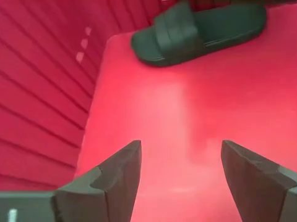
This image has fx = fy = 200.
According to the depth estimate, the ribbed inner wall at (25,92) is 23.5 centimeters from the camera.
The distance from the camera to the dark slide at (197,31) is 28.4 centimeters.
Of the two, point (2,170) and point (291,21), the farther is point (291,21).
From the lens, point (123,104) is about 33.6 centimeters away.
